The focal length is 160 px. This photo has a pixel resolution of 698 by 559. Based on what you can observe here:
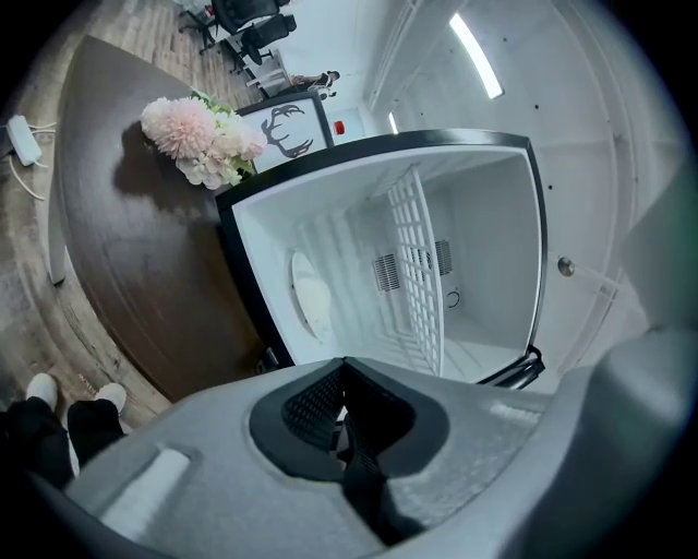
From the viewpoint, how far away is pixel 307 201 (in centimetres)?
21.5

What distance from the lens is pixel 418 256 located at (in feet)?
0.802

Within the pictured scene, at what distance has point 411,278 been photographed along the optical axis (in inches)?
11.95

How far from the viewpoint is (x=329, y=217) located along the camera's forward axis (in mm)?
353

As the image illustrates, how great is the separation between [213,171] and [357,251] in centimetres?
30.1

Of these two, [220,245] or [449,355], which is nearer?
[220,245]

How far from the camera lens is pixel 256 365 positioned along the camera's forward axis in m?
0.190

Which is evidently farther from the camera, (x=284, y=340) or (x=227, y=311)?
(x=284, y=340)

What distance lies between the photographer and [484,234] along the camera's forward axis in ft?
0.897

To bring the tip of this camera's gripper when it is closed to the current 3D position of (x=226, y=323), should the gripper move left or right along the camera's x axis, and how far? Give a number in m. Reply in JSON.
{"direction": "left", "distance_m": 0.151}

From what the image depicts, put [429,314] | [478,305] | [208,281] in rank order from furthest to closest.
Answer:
[478,305] > [429,314] > [208,281]

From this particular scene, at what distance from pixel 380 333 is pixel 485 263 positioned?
30.7cm

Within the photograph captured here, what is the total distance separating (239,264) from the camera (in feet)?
0.573

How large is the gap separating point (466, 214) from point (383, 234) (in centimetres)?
19.6

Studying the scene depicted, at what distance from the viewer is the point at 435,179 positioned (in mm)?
252

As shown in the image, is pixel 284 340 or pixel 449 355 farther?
pixel 449 355

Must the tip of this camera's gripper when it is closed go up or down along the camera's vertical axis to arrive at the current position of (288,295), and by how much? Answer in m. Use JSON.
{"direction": "up", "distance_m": 0.029}

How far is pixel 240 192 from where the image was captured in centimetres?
15.3

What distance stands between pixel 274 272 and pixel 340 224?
0.206 metres

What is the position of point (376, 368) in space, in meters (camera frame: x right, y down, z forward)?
(0.017, 0.052, 0.087)

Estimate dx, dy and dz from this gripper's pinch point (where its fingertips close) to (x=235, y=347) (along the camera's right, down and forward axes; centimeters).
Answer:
(-14.2, 3.0, 5.6)

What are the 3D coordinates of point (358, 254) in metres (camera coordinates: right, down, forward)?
(0.024, -0.053, 0.376)

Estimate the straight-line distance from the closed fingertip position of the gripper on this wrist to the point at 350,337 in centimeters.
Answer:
33.7

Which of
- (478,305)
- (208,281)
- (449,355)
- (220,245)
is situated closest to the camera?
(208,281)

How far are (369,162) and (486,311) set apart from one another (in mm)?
398

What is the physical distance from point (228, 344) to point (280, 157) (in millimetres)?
337

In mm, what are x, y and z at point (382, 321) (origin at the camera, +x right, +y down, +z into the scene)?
(90, 114, 418)
